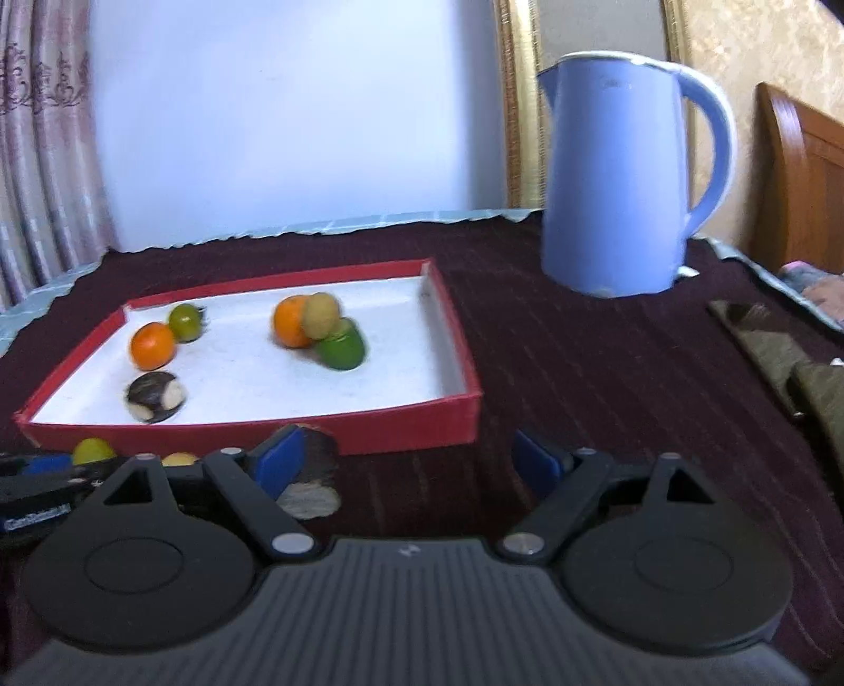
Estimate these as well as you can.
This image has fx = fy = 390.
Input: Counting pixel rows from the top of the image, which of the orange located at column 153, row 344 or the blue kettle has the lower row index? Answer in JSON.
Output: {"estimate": "the blue kettle"}
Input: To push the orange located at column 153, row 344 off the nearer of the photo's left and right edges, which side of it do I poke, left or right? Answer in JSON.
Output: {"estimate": "right"}
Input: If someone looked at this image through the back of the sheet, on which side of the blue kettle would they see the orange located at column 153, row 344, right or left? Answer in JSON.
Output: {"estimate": "right"}
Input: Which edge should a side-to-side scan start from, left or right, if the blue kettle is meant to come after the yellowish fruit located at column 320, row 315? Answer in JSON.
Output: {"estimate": "left"}
